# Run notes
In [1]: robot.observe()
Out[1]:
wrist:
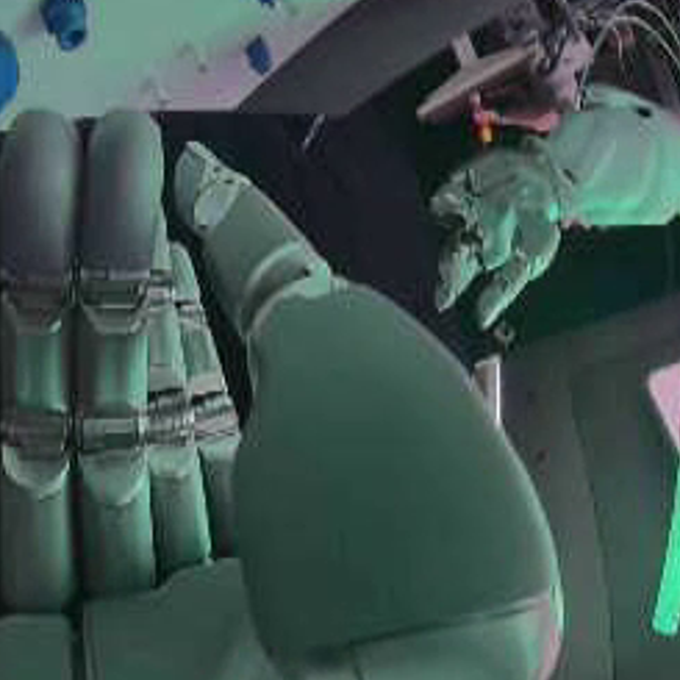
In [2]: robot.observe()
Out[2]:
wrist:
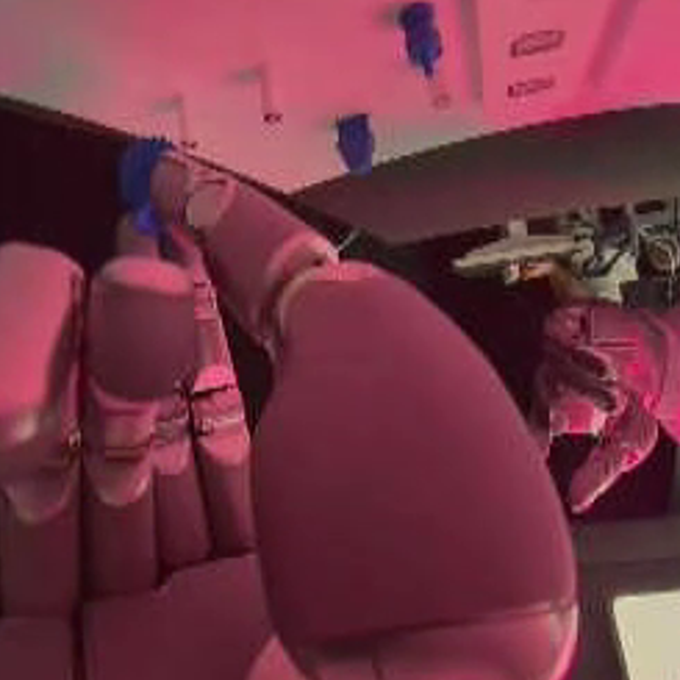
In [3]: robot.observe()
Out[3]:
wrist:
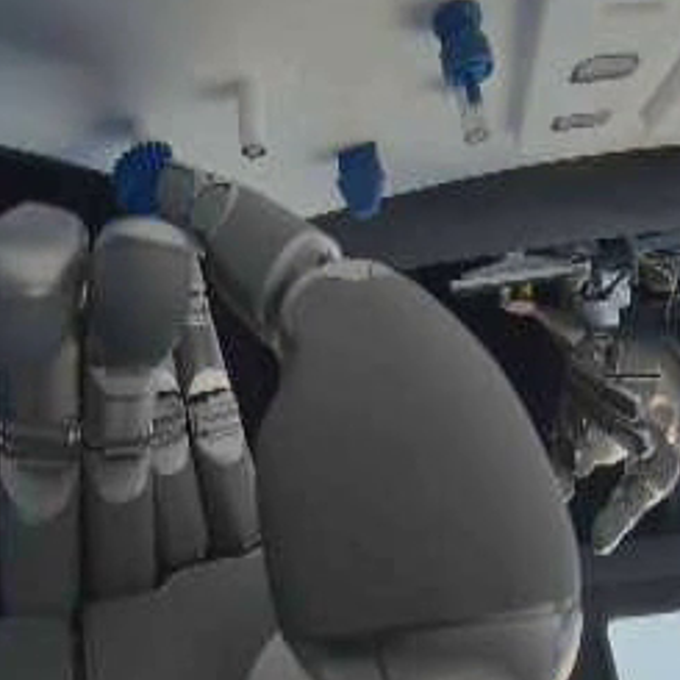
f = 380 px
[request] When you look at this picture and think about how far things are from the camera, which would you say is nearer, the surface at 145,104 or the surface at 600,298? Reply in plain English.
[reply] The surface at 145,104, by the look of it.
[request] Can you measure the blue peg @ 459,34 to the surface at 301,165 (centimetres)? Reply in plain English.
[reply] The distance is about 10 cm.
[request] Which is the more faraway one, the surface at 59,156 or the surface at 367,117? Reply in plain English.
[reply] The surface at 367,117, it's more distant.
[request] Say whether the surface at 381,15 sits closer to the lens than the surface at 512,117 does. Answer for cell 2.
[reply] yes
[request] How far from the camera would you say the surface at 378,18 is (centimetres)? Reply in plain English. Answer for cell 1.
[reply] Depth: 36 cm.
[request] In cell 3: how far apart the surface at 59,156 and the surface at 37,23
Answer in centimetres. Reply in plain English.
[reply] roughly 6 cm
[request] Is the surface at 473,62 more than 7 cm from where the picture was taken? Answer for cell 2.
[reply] yes
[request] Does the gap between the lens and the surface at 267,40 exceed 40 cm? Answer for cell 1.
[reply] no
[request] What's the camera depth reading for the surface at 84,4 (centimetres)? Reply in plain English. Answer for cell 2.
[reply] About 8 cm.
